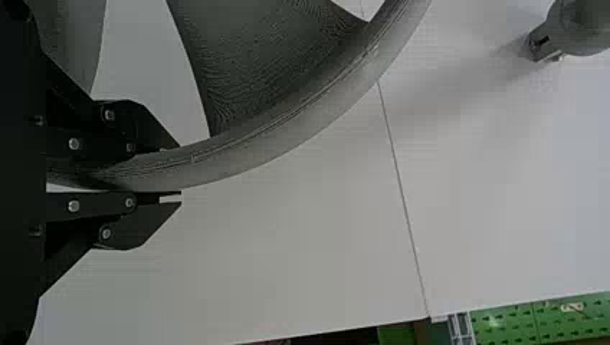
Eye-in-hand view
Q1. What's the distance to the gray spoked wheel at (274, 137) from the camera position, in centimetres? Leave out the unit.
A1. 11.2

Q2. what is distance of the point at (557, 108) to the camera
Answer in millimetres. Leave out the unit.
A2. 358

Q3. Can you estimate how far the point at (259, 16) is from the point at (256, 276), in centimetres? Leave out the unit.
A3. 33.9

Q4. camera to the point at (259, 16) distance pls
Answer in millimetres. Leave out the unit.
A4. 140

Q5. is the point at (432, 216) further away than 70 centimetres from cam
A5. No

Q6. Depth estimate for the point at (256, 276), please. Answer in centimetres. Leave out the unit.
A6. 40.6

